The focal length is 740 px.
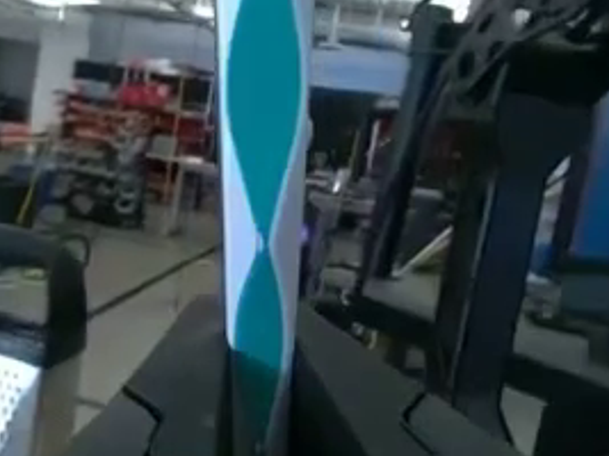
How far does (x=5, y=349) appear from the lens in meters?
0.427

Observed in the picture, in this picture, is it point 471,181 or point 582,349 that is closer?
point 471,181

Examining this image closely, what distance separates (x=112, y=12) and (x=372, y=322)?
4.843 m

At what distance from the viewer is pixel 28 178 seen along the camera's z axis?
434.8cm

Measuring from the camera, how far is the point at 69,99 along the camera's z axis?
5.092m

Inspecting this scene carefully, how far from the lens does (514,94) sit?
1.496 ft

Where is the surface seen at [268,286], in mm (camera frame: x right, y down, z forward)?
(-4, 7, 86)

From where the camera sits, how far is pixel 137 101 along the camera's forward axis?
5.081m

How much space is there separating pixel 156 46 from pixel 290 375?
5.419m

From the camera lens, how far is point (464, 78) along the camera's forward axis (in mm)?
472

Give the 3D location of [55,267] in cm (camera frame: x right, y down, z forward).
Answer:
(-15.0, 2.5, 43.2)

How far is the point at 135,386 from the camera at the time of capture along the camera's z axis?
76mm

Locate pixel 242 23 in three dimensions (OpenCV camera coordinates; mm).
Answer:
(-7, -22, 80)

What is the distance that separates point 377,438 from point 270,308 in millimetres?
23

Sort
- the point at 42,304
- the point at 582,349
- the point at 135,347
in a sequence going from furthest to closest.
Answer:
the point at 135,347 → the point at 582,349 → the point at 42,304

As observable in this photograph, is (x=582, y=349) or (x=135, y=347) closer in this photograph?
(x=582, y=349)

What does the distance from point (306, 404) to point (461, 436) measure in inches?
0.72

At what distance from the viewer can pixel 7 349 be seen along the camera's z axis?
16.80 inches

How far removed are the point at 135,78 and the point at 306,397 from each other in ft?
17.419

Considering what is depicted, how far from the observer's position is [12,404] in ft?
1.411

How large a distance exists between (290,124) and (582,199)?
0.743m

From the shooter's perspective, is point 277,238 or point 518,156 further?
point 518,156

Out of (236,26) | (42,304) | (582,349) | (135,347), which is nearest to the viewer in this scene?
(236,26)
